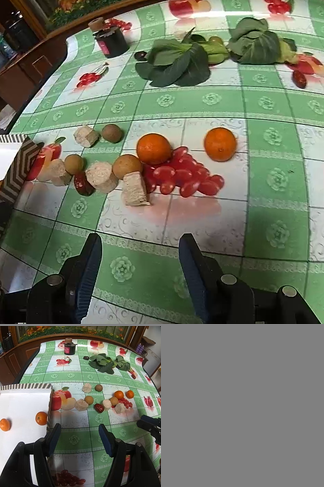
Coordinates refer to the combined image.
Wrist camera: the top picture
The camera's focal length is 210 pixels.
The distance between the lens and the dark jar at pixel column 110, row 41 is 14.5 in.
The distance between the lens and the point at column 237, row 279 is 2.9 in.
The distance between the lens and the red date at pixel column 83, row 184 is 8.0 in.
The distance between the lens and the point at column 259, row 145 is 7.6 in.
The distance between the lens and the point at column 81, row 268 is 3.0 in.
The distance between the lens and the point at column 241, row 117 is 8.6 in.
